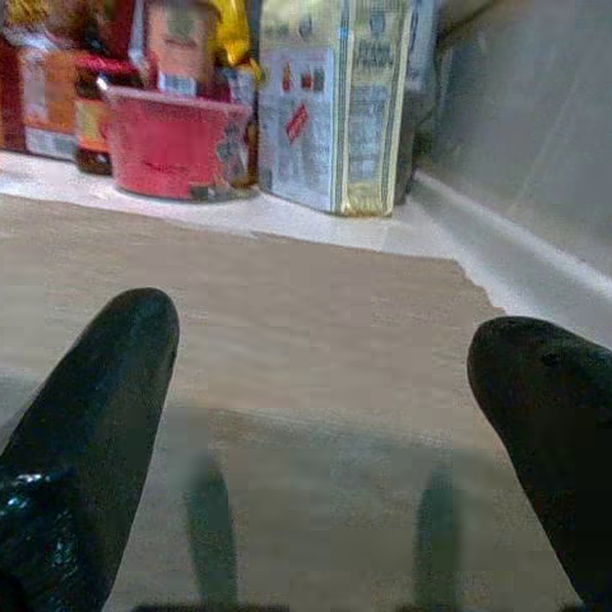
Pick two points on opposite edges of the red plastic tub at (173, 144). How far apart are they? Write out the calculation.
Physical span ≈ 7.7 cm
Edges: (166, 196), (180, 97)
Apparent span = √((180 − 166)² + (196 − 97)²) = 100 px
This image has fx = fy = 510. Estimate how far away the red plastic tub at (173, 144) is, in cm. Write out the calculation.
Distance from the camera = focal length × physical span / apparent span = 510 × 7.7 / 100 = 39.3 cm
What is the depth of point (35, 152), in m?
0.546
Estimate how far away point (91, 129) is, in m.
0.484
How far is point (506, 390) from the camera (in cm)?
9.0
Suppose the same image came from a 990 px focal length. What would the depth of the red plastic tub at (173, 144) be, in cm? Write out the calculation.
Distance from the camera = focal length × physical span / apparent span = 990 × 7.7 / 100 = 76.2 cm
